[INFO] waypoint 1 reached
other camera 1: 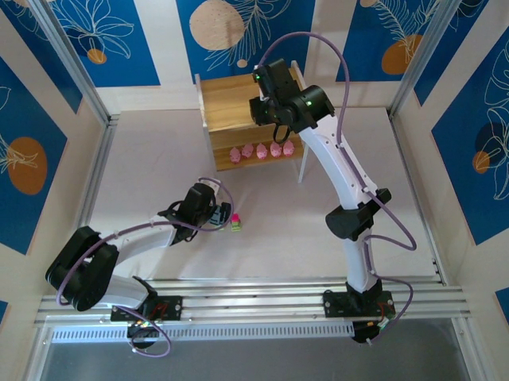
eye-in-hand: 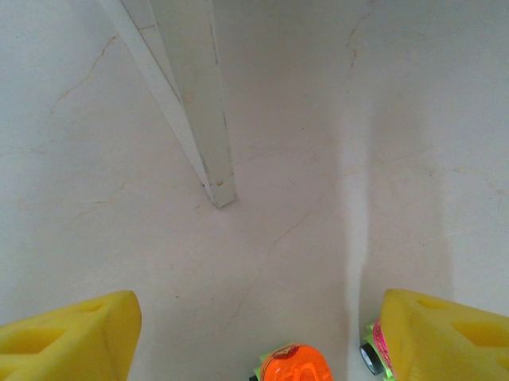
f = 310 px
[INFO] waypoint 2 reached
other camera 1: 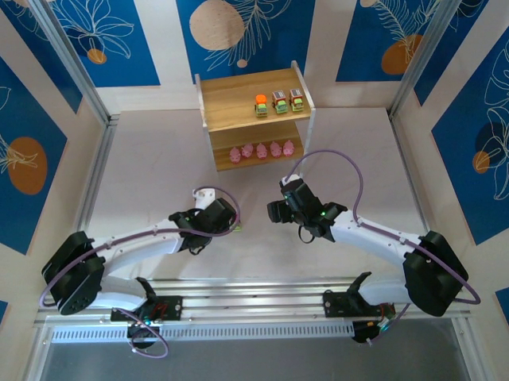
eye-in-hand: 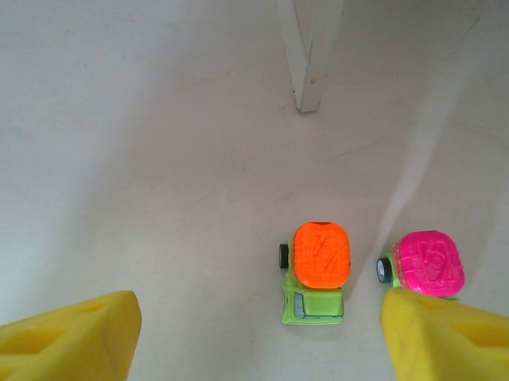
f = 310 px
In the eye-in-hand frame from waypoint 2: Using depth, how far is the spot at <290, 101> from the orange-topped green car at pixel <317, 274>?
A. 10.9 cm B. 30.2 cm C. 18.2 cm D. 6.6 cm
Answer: A. 10.9 cm
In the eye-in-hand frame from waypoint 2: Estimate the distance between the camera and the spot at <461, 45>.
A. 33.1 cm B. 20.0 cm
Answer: B. 20.0 cm
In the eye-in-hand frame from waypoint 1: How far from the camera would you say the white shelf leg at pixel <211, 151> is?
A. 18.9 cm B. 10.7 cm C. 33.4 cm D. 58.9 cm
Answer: B. 10.7 cm
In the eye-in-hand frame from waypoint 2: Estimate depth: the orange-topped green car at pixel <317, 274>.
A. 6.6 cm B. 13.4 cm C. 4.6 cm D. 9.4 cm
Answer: B. 13.4 cm
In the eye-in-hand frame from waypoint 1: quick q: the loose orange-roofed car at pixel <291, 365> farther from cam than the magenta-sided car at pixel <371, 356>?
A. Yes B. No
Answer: B. No
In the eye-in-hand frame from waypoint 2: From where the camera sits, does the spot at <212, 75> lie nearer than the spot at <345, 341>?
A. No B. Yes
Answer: A. No
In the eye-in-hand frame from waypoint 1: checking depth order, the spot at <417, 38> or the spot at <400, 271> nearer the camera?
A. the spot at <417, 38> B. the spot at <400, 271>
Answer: B. the spot at <400, 271>
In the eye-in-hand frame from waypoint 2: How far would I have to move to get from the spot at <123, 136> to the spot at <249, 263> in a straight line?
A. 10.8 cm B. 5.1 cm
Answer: A. 10.8 cm
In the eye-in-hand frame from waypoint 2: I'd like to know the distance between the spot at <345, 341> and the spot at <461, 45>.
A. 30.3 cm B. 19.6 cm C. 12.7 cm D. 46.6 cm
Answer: B. 19.6 cm
